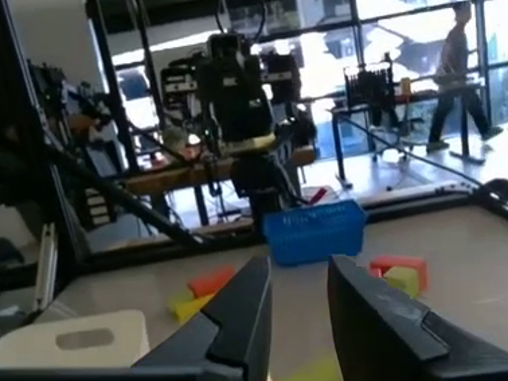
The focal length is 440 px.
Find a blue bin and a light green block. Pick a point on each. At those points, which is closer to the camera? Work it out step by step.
Blue bin: at (313, 233), depth ≈ 62.1 cm
Light green block: at (402, 276), depth ≈ 48.1 cm
Comparison: 48.1 < 62.1
Closer to the camera: light green block
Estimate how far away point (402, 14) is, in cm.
427.2
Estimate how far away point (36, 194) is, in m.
0.731
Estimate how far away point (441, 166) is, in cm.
389.3
